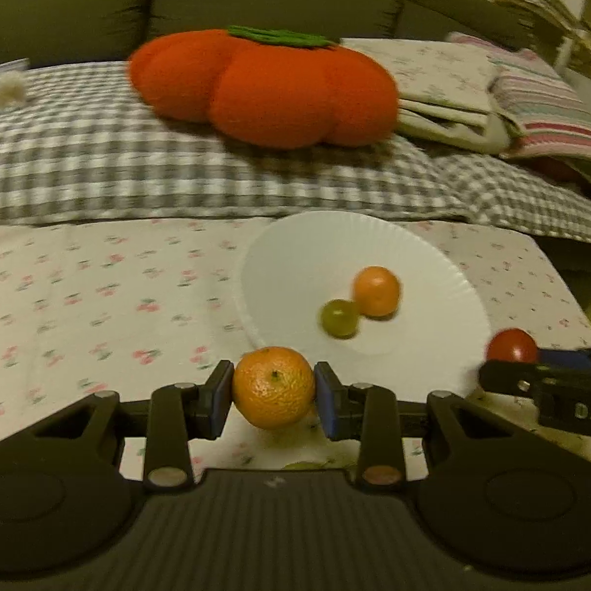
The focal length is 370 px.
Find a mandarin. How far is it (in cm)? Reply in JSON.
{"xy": [273, 387], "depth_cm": 13.4}
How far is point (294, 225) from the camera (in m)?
0.326
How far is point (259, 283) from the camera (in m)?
0.276
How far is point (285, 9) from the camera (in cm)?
66.4
